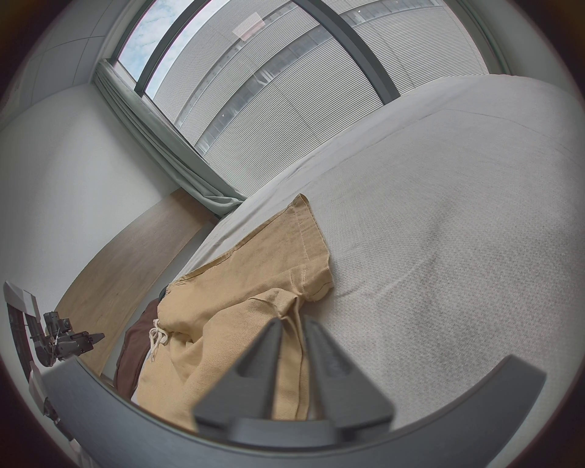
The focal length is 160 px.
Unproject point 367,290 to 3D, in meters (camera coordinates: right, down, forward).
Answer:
(0.048, 0.036, 0.092)

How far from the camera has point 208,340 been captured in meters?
0.09

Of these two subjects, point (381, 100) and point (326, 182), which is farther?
point (381, 100)

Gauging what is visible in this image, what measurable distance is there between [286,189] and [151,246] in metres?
0.99

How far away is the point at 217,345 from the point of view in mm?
78

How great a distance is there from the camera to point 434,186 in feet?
0.35

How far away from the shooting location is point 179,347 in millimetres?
159

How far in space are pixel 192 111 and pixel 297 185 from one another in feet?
4.08

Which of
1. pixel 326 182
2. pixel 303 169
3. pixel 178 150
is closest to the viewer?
pixel 326 182

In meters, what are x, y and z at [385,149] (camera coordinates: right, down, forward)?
(0.160, -0.145, 0.227)

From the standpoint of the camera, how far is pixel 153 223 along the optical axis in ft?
2.91

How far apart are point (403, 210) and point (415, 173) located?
0.06 meters

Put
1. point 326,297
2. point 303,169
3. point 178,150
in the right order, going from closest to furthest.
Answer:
1. point 326,297
2. point 303,169
3. point 178,150

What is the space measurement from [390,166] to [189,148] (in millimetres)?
1334

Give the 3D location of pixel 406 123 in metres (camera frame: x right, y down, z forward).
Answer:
(0.248, -0.240, 0.251)

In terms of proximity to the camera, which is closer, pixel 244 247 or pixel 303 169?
pixel 244 247

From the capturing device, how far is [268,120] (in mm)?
914

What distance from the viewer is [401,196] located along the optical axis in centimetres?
12.9

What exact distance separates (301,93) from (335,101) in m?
0.21

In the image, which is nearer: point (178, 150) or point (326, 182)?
point (326, 182)

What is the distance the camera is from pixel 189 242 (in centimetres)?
106.1

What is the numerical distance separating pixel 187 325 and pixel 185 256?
105.7 cm

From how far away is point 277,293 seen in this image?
0.307 ft
